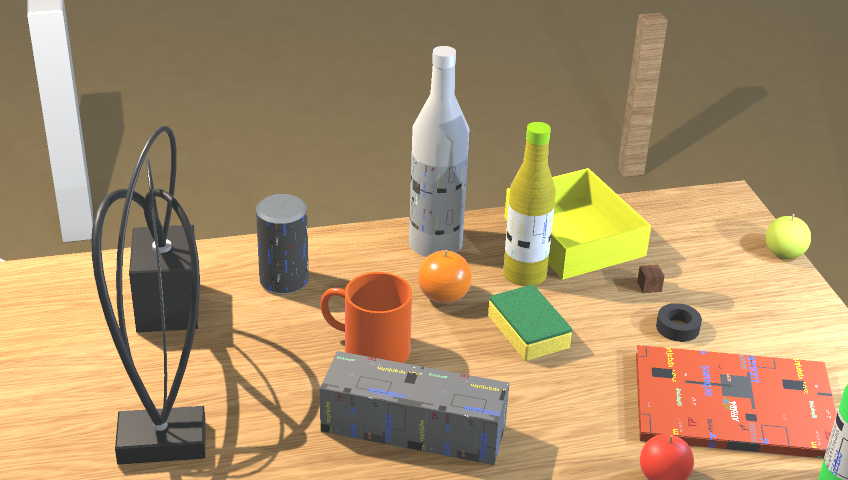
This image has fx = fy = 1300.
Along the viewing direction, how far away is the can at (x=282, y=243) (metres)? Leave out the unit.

1.68

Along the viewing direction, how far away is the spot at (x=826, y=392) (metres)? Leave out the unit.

1.59

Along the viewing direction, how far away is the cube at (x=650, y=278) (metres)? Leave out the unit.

1.75

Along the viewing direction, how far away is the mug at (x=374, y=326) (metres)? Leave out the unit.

1.57

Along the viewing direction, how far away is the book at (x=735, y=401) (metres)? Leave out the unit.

1.57

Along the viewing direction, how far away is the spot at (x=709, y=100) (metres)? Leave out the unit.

4.15

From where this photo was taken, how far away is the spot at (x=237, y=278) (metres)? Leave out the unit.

1.76

